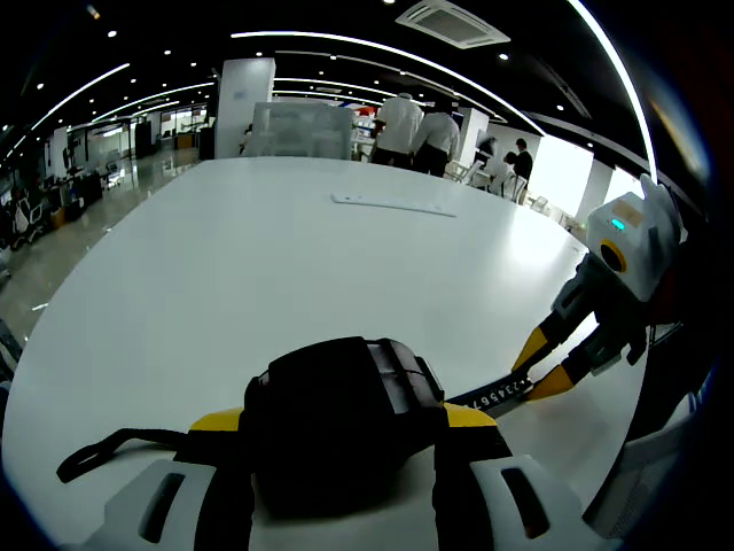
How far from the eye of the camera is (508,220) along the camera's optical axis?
60.4 cm

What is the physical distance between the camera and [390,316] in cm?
21.3

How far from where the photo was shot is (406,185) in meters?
0.632

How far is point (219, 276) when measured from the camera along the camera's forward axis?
0.708 feet

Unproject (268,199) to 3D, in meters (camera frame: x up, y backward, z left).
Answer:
(0.158, -0.388, 0.151)

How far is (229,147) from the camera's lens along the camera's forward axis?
3.350 metres

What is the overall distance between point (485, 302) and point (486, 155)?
16.116ft

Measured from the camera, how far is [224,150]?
3.352m

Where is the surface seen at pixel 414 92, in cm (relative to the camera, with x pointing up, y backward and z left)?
(527.1, -477.6, -160.9)

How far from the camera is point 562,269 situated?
1.372 ft

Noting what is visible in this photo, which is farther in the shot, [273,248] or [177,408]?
[273,248]

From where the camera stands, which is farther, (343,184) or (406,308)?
(343,184)

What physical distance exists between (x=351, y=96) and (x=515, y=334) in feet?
22.933

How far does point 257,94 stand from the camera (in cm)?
299.0

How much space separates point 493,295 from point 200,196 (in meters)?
0.519

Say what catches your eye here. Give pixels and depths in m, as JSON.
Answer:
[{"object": "case", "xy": [344, 413], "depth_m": 0.060}]

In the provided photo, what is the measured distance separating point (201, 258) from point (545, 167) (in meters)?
6.365

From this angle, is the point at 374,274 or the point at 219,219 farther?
the point at 219,219
